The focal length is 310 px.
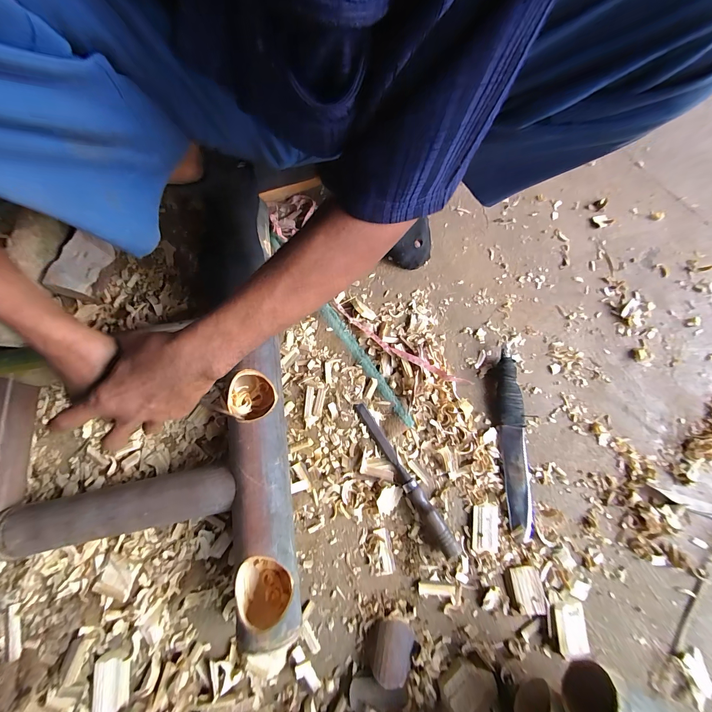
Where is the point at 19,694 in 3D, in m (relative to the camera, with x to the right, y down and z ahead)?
(-0.399, 0.401, 0.367)

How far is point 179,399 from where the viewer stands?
0.31 meters

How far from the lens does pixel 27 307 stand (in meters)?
0.28

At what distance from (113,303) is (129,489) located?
313mm

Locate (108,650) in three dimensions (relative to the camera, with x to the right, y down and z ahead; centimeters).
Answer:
(-30.9, 36.9, 38.7)

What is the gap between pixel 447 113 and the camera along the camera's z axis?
0.582 feet

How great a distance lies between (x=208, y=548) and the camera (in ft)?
1.37

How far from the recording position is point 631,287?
52.7 centimetres

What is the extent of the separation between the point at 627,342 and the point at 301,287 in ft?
1.79

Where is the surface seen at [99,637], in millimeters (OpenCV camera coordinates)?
(-323, 353, 389)

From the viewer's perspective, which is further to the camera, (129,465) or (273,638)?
(129,465)

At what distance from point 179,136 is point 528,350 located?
1.736 ft

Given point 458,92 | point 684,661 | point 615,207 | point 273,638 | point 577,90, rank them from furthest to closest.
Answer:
1. point 615,207
2. point 684,661
3. point 273,638
4. point 577,90
5. point 458,92

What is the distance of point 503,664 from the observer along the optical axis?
39.3 centimetres

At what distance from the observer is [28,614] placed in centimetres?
39.2

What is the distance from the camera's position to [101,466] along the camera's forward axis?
0.44 metres

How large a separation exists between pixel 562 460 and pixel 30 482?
761 mm

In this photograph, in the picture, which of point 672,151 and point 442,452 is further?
point 672,151

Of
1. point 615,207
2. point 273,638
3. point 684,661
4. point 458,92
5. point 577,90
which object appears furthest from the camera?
point 615,207

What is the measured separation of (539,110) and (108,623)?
750mm

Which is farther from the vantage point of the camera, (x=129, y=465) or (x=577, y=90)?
(x=129, y=465)

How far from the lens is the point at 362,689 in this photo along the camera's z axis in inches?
14.81

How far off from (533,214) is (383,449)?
1.646 feet
